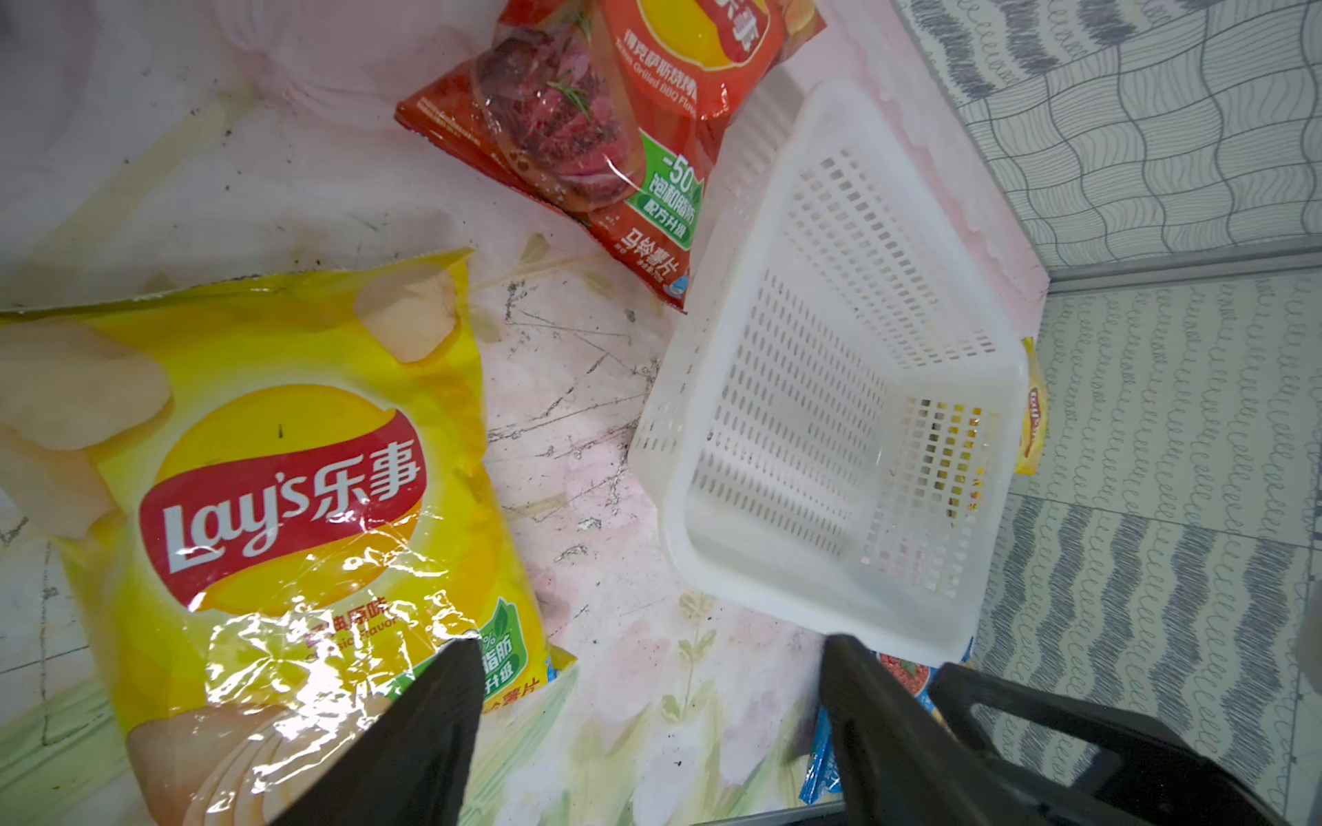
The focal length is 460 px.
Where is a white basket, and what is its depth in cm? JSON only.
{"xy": [828, 434], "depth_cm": 42.2}
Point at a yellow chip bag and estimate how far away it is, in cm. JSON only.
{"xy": [245, 431], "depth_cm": 15.3}
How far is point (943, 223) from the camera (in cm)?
31.5
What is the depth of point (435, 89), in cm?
20.6
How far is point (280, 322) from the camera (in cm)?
16.4
